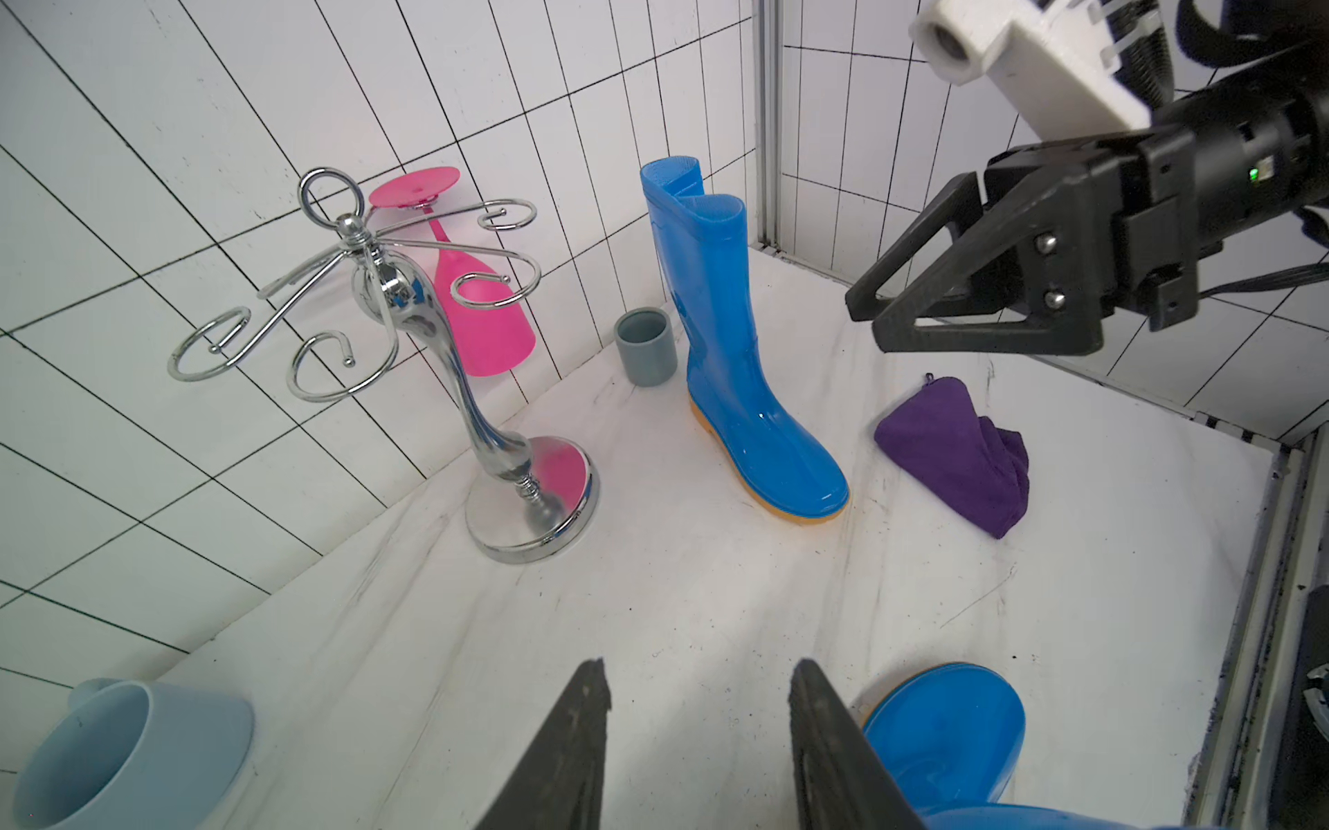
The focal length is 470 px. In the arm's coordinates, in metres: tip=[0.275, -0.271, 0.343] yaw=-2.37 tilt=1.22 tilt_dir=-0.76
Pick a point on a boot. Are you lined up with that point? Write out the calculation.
Boot: pixel (786, 468)
Spot straight below the gripper: (733, 821)
Offset right in the image ≈ 0.074 m
Offset up in the image ≈ 0.248 m
Image right, in the arm's axes = (cos(yaw), sin(yaw)) = (cos(-2.37), sin(-2.37)) = (-0.717, -0.697)
Image up, in the arm's axes = (-sin(yaw), cos(yaw)) = (0.697, -0.717)
Move = offset right × image right + offset up × image up = 0.074 × (-0.717, -0.697) + 0.248 × (0.697, -0.717) = (0.120, -0.229) m
Target = tip + move = (0.275, -0.271) + (0.120, -0.229) = (0.395, -0.500) m
Length of the move = √(0.120² + (-0.229)²) = 0.259 m
Lined up (within 0.02 m)? 0.259 ≥ 0.02, so no
